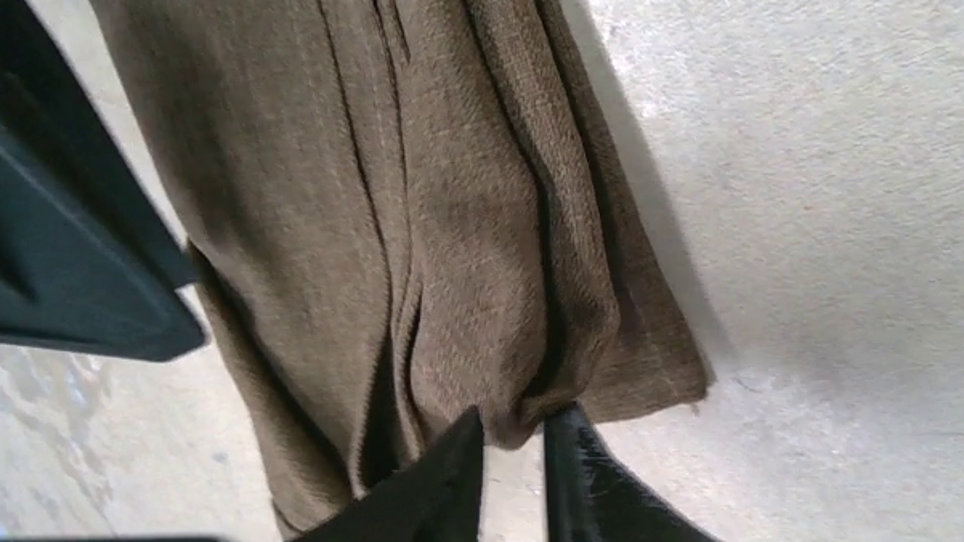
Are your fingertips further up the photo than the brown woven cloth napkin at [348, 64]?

No.

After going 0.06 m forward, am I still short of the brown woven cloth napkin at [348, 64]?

Yes.

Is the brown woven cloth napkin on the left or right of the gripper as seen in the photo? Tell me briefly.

Going by the photo, left.

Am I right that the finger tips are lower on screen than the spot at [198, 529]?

No.

